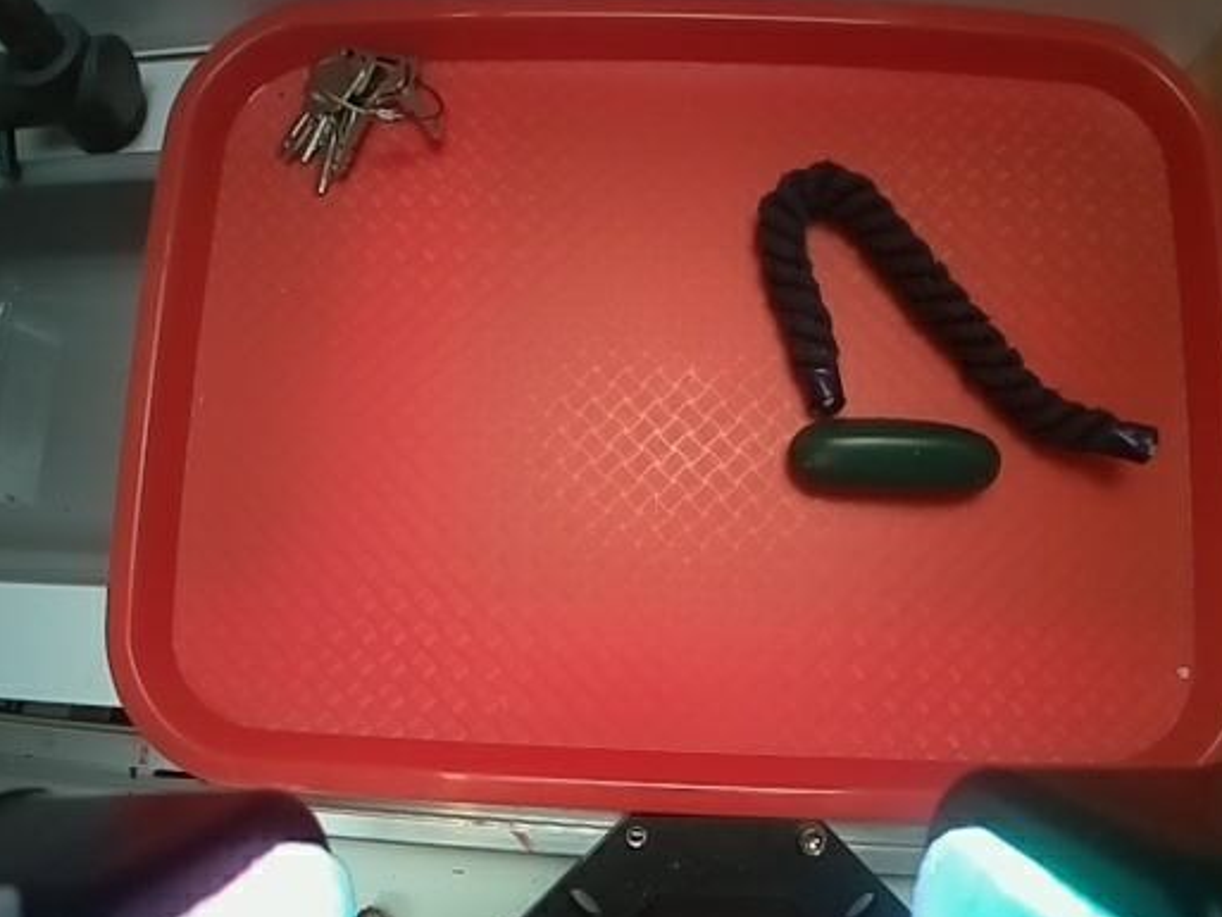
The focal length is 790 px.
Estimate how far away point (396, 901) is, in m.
0.301
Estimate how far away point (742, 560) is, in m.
0.289
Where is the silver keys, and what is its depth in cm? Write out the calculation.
Location: (348, 110)
Endpoints: (281, 147), (420, 79)
Size in pixels = sqrt((420 - 281)^2 + (147 - 79)^2) = 155 px
Real size ≈ 6.2 cm
Distance from the camera = focal length * real size / size in pixels = 790 * 6.2 / 155 = 31.6 cm
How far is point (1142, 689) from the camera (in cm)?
27.7
